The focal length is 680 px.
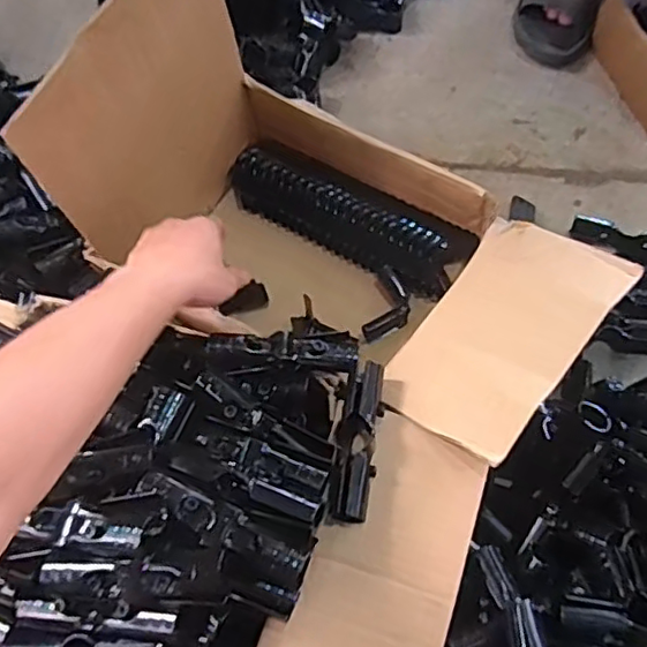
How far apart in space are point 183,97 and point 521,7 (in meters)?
0.534

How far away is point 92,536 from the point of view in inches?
18.69

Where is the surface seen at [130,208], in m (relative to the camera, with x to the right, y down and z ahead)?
(-0.190, -0.114, 0.697)

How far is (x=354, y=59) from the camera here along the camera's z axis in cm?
95.1

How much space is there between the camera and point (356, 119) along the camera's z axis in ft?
2.961

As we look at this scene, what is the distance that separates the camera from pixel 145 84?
2.047 ft

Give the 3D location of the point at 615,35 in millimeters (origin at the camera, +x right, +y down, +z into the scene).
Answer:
(379, -373, 869)

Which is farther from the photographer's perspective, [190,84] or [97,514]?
[190,84]

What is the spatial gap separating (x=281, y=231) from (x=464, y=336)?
31.2cm

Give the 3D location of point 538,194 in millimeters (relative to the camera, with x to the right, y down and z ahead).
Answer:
(266, -159, 827)

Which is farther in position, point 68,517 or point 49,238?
point 49,238

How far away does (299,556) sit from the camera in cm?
47.2

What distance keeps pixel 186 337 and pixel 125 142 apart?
0.621 feet

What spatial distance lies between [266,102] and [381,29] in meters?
0.299

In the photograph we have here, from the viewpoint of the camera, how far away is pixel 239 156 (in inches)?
32.78

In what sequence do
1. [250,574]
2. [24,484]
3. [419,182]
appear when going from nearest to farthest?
[24,484] < [250,574] < [419,182]

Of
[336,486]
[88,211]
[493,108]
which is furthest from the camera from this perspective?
[493,108]

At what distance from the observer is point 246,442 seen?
54.2 cm

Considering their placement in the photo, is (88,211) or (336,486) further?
(88,211)

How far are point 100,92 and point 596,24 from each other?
2.193ft

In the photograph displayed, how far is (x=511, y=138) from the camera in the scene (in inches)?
34.45

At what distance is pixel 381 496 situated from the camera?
54.8 centimetres

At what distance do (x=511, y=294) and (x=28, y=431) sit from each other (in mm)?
428
